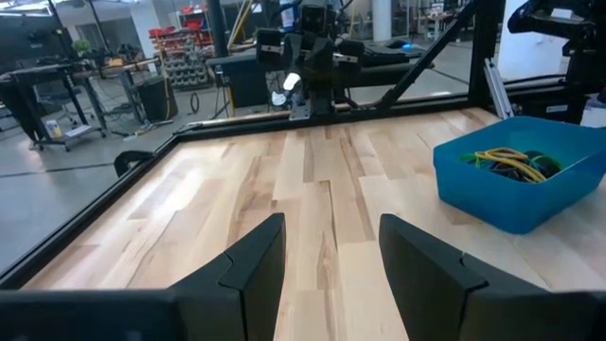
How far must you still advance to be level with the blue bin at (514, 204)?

14.1 centimeters

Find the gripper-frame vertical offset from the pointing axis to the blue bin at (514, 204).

down: 5.9 centimeters

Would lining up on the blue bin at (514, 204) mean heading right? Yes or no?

yes

